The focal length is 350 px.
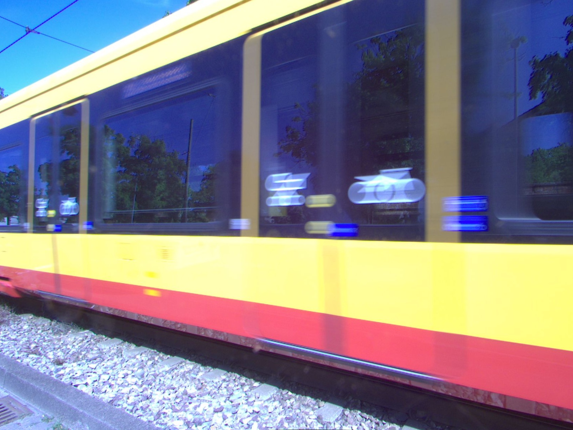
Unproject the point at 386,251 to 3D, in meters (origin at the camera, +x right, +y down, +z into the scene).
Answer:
(0.63, 0.22, 2.17)

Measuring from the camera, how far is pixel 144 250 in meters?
3.64

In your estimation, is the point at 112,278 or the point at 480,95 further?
the point at 112,278

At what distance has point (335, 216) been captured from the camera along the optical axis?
7.81ft

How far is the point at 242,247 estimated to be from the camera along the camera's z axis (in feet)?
9.32

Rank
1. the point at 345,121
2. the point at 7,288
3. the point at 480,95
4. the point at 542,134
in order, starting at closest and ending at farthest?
1. the point at 542,134
2. the point at 480,95
3. the point at 345,121
4. the point at 7,288

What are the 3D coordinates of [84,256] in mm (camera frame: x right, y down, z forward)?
(-2391, 472, 4344)

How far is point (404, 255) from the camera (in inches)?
82.3

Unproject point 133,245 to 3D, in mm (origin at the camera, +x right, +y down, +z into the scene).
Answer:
(-1578, 312, 3746)

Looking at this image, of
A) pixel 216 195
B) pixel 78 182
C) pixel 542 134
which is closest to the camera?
pixel 542 134

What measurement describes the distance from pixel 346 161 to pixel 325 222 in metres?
0.44

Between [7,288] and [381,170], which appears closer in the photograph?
[381,170]

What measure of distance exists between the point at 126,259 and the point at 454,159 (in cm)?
335

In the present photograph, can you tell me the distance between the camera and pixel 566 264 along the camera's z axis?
69.4 inches

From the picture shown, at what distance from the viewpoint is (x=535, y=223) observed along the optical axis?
1852mm

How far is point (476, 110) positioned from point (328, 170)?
0.98 meters

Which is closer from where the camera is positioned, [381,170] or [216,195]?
[216,195]

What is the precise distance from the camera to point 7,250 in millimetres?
5759

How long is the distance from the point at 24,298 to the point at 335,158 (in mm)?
7048

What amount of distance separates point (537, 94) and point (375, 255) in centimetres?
124

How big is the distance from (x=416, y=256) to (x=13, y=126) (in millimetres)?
6337

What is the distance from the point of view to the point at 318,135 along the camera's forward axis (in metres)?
2.49

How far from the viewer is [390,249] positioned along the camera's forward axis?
2142 mm
